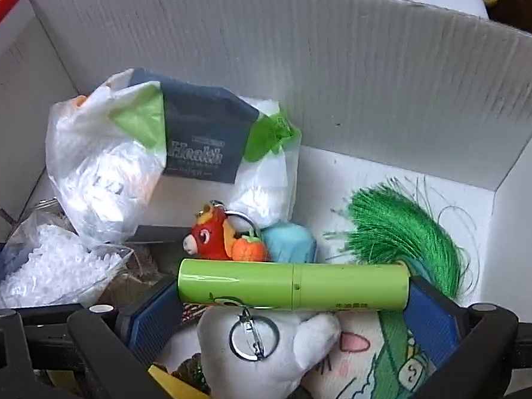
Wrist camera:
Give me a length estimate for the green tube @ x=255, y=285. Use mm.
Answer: roughly 71 millimeters
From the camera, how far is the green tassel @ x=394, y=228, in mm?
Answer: roughly 215 millimeters
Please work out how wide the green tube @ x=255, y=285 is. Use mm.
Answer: roughly 15 millimeters
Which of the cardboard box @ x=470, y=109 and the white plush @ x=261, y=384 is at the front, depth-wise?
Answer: the white plush
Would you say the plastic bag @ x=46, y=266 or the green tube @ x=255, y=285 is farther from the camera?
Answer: the plastic bag
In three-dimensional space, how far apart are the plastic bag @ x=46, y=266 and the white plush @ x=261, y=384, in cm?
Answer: roughly 10.3 centimeters
